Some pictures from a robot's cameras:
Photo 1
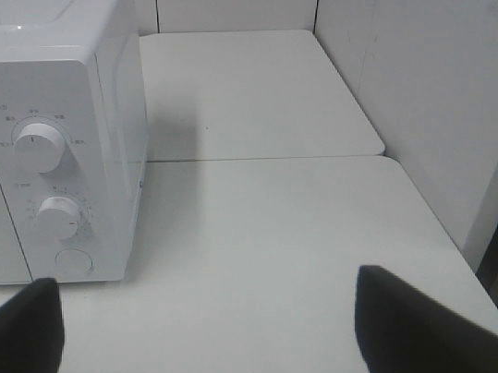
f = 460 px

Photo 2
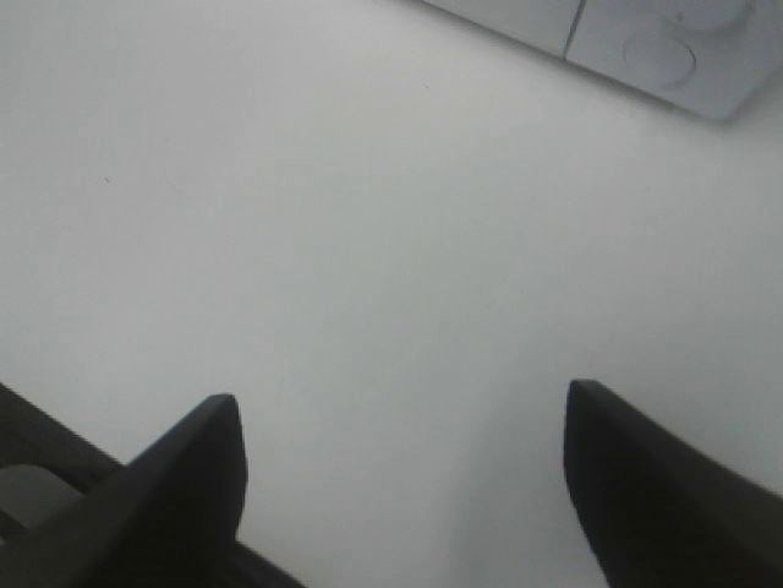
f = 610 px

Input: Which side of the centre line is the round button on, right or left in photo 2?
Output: Right
